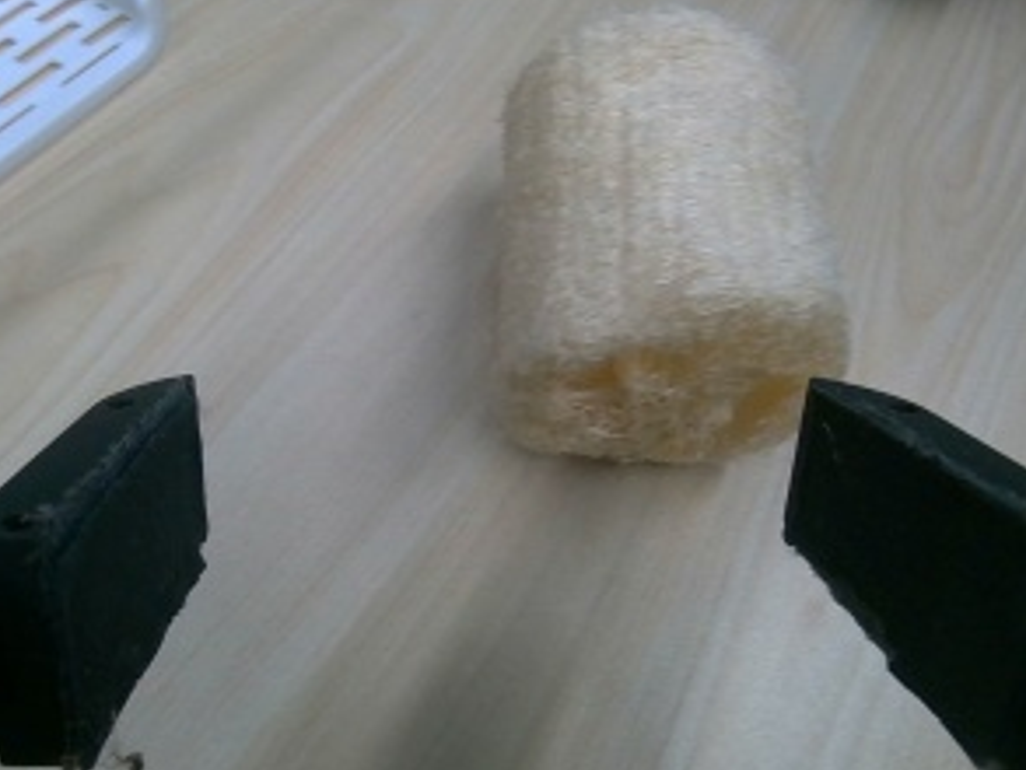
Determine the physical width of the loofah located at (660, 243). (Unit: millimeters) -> Around 54 mm, I'd say.
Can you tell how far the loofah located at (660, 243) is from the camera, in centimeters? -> About 11.7 cm.
